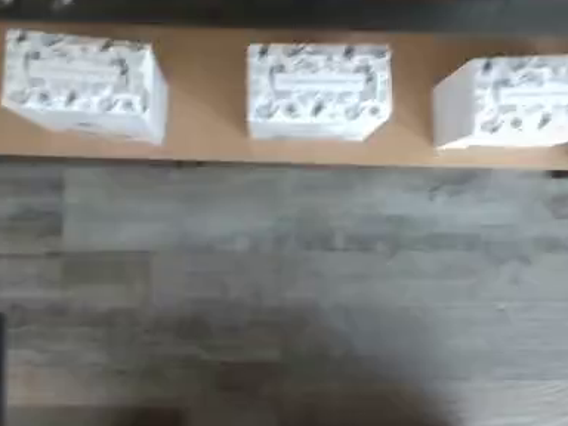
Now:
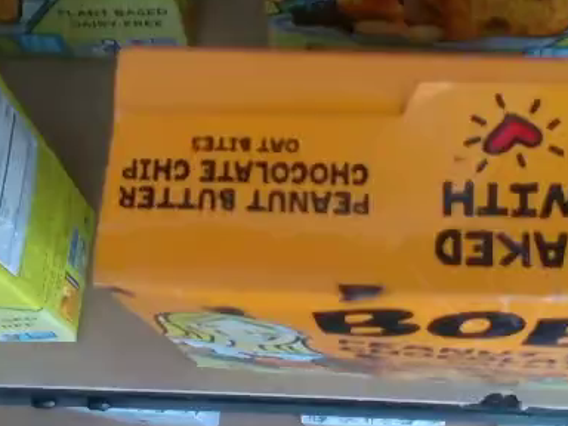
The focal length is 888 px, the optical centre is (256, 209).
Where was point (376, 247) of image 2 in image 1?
out of view
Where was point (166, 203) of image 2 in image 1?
out of view
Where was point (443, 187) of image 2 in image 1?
out of view
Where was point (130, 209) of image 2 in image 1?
out of view
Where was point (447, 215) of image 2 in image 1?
out of view
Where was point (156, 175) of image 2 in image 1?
out of view
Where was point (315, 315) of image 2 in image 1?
out of view
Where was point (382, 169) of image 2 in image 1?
out of view
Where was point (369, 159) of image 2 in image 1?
out of view
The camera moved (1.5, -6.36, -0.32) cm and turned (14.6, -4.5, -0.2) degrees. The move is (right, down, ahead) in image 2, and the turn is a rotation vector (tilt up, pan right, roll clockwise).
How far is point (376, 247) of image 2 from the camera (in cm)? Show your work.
In image 1: out of view, so can't triangulate
Depth by eye ≈ 16.2 cm
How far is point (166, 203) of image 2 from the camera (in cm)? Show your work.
In image 1: out of view, so can't triangulate
Depth by eye ≈ 16.6 cm
